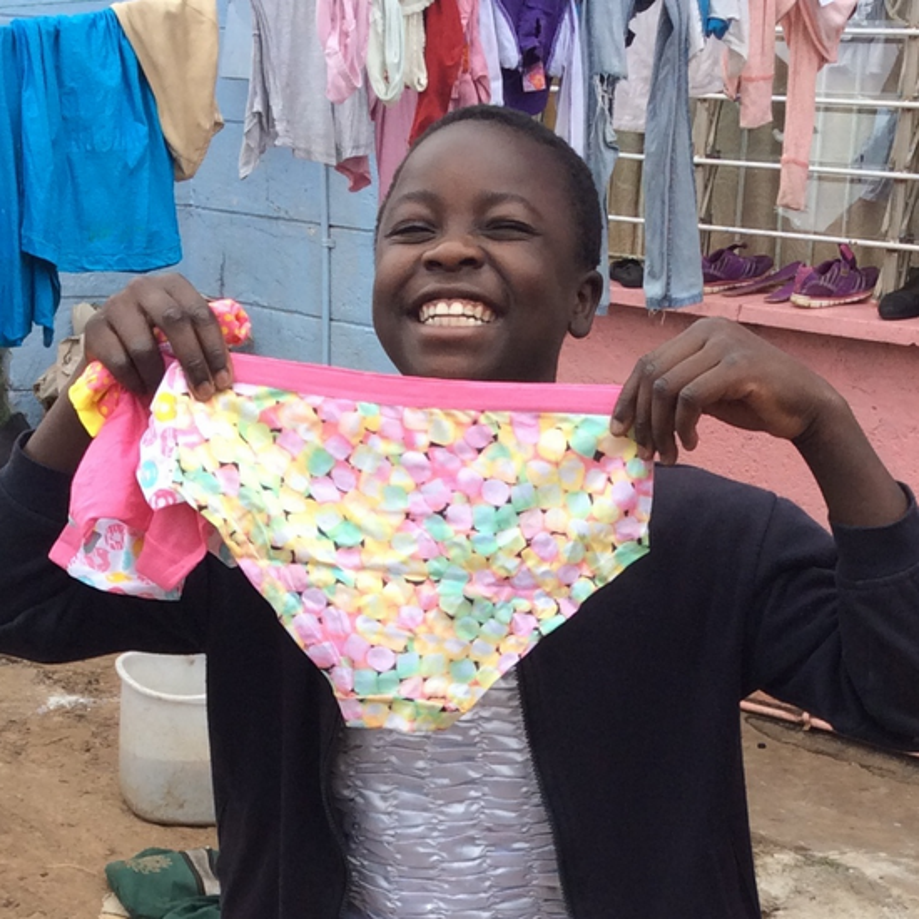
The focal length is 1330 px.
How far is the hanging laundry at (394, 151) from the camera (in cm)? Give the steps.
Edge pixels: (400, 96), (382, 201)
Physical size ≈ 34.3 cm
Size in pixels = √((400 − 382)² + (201 − 96)²) = 107 px
Depth = focal length × physical size ÷ size in pixels = 1330 × 34.3 ÷ 107 = 426.3 cm
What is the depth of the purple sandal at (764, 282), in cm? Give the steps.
Edge pixels: (726, 296), (804, 263)
Physical size ≈ 29.5 cm
Size in pixels = √((804 − 726)² + (296 − 263)²) = 85 px
Depth = focal length × physical size ÷ size in pixels = 1330 × 29.5 ÷ 85 = 461.6 cm
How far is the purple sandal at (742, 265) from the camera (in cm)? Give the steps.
Edge pixels: (703, 285), (773, 260)
Physical size ≈ 26.1 cm
Size in pixels = √((773 − 703)² + (285 − 260)²) = 74 px
Depth = focal length × physical size ÷ size in pixels = 1330 × 26.1 ÷ 74 = 469.1 cm
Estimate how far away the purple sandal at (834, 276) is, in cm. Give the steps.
Edge pixels: (794, 287), (875, 287)
Physical size ≈ 26.8 cm
Size in pixels = 875 − 794 = 81 px
Depth = focal length × physical size ÷ size in pixels = 1330 × 26.8 ÷ 81 = 440.0 cm
